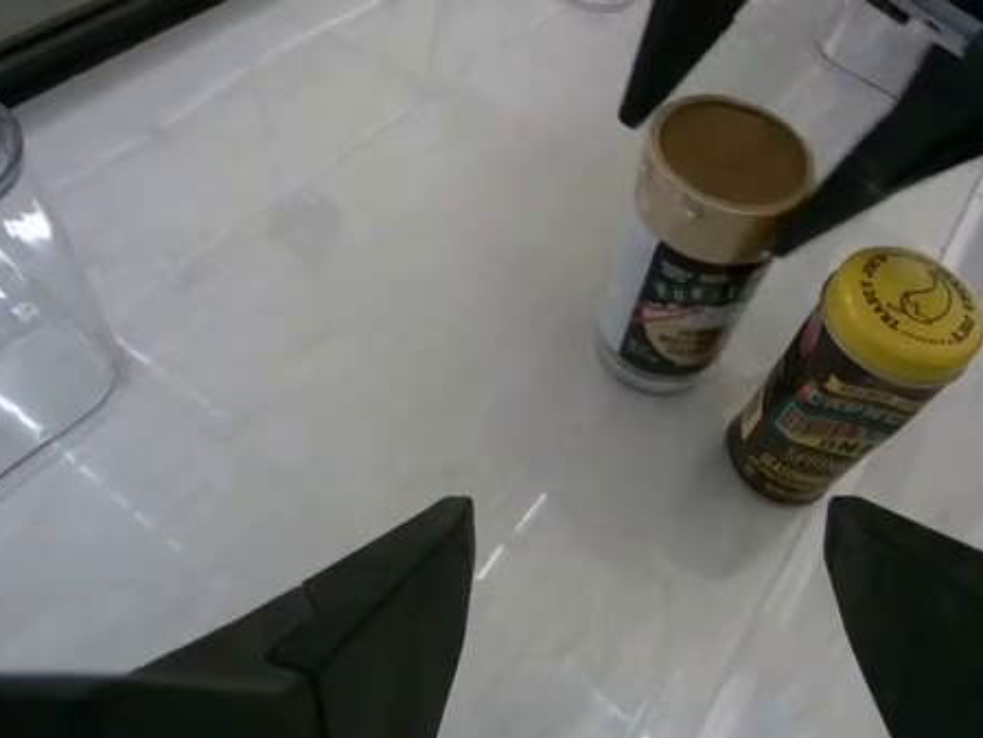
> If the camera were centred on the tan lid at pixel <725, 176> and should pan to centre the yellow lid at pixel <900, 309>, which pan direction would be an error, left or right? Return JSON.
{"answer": "left"}
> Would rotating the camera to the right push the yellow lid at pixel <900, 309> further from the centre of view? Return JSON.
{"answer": "no"}
